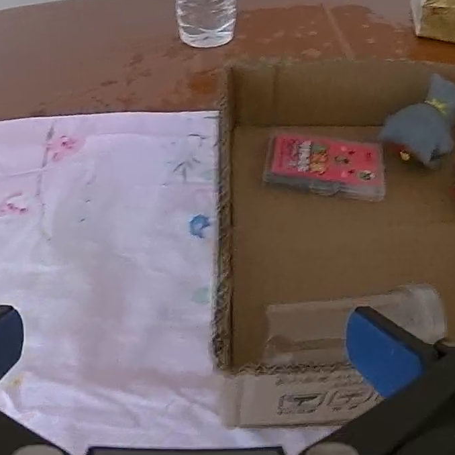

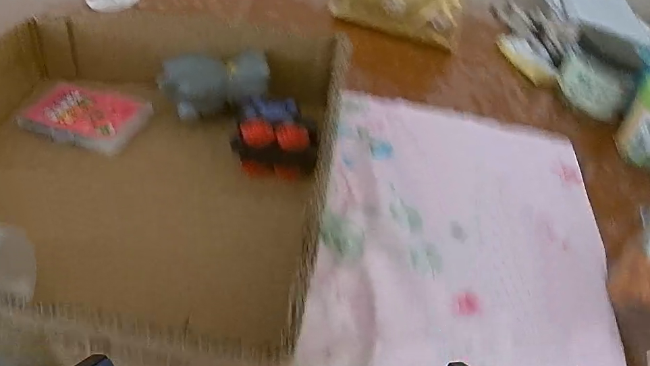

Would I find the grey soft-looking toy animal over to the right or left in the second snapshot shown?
Left
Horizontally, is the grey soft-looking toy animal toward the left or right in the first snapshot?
Right
